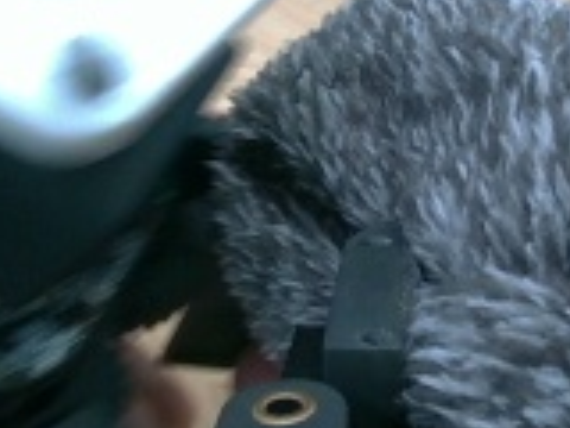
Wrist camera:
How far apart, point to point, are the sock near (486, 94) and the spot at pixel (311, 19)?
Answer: 0.356 m
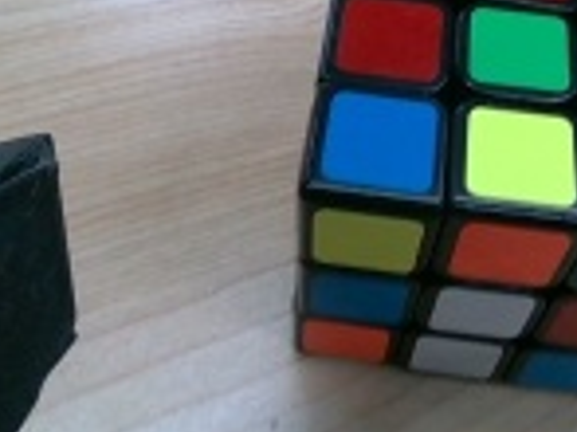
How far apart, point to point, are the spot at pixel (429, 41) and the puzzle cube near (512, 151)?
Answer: 0.017 m
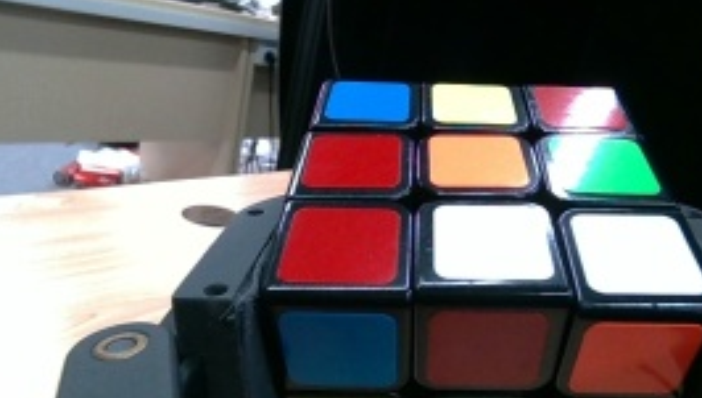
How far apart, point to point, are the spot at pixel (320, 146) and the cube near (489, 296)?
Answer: 0.042 m
